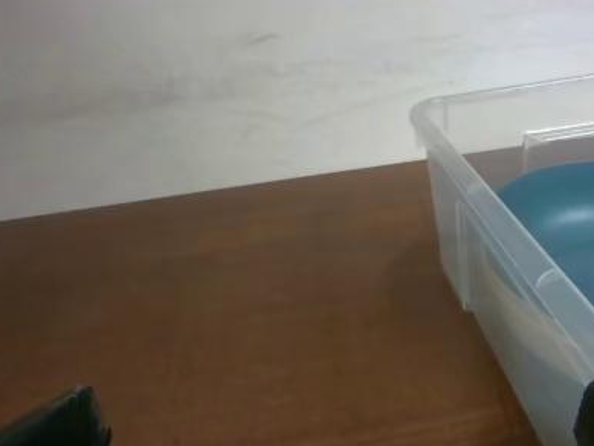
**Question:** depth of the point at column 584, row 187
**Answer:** about 14.3 inches

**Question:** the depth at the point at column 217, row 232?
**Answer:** about 21.4 inches

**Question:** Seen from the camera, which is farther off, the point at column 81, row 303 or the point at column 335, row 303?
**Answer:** the point at column 81, row 303

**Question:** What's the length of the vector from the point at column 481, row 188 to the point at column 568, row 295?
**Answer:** about 3.6 inches

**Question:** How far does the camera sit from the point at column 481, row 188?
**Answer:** about 9.3 inches

